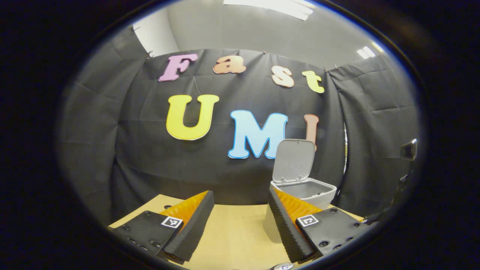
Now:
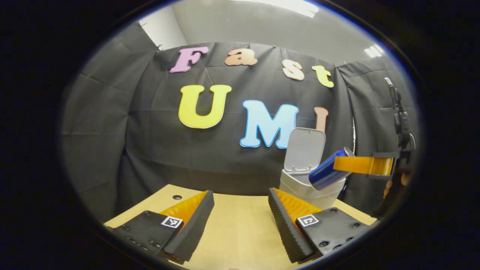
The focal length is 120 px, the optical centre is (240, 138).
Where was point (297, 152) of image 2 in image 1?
[286, 163]
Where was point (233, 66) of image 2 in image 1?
[221, 75]
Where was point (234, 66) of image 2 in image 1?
[222, 74]
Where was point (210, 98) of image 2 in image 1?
[197, 108]
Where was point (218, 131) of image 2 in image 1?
[206, 142]
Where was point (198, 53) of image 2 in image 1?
[186, 61]
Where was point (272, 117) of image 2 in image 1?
[261, 127]
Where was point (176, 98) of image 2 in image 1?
[163, 108]
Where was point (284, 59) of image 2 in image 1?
[273, 65]
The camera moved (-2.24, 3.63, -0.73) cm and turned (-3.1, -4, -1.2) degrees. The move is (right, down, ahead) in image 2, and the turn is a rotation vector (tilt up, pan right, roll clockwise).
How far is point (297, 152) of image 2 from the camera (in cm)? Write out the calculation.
In image 1: (286, 163)
Lens distortion: too large to triangulate
Depth by eye ≈ 49.5 cm
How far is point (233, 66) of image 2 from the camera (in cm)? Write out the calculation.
In image 1: (221, 75)
Lens distortion: too large to triangulate
Depth by eye ≈ 78.1 cm
